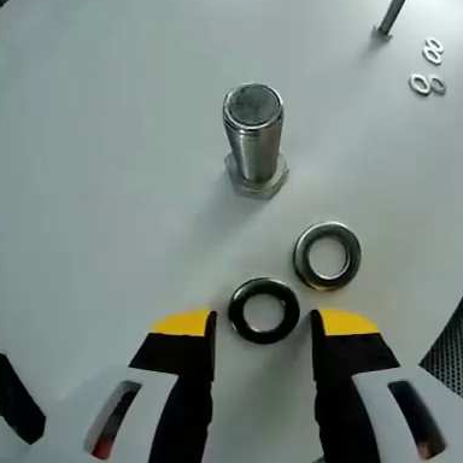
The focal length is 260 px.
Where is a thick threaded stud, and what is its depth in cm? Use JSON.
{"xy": [255, 140], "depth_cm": 7.8}
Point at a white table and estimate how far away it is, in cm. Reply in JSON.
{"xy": [74, 98], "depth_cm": 15.1}
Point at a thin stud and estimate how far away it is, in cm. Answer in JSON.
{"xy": [391, 7], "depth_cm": 12.6}
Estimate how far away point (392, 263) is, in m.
0.12
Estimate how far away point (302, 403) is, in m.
0.11
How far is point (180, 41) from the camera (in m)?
0.16
